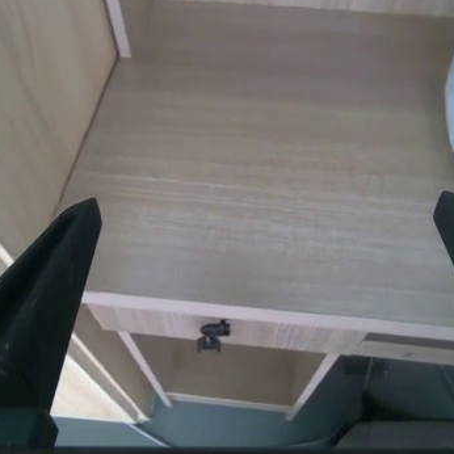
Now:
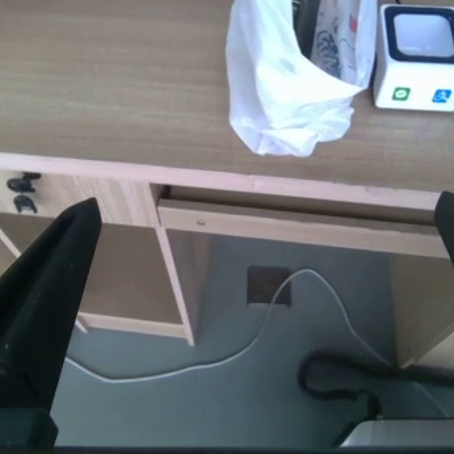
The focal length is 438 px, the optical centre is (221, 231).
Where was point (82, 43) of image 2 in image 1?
[259, 137]
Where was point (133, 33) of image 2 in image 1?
[315, 122]
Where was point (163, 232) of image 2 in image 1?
[334, 357]
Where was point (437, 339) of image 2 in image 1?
out of view
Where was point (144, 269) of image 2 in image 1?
hidden
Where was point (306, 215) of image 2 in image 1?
out of view
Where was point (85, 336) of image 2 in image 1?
[169, 410]
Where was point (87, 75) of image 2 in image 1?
[281, 184]
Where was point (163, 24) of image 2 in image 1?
[346, 109]
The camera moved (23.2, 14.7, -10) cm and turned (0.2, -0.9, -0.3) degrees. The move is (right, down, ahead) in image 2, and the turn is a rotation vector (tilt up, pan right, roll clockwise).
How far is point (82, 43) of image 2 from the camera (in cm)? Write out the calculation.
Match in image 1: (259, 137)
Lens distortion: small
Corrected for the turn = (259, 137) rotated by (-0.2, 0.9, 0.3) degrees = (266, 139)
Shift in x = 266 − 82 = 184 px
Pixels from centre = 266 − 221 = 45 px
Depth = (focal length × move right − pixels from centre × move ahead) ÷ shift = (438 × 23.2 − 45 × (-10)) ÷ 184 = (10161.6 − (-450)) ÷ 184 = 10611.6 ÷ 184 = 57.7 cm
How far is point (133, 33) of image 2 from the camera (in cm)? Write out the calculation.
Match in image 1: (315, 122)
Lens distortion: small
Corrected for the turn = (315, 122) rotated by (-0.2, 0.9, 0.3) degrees = (323, 124)
Shift in x = 323 − 133 = 190 px
Pixels from centre = 323 − 221 = 102 px
Depth = (focal length × move right − pixels from centre × move ahead) ÷ shift = (438 × 23.2 − 102 × (-10)) ÷ 190 = (10161.6 − (-1020)) ÷ 190 = 11181.6 ÷ 190 = 58.9 cm
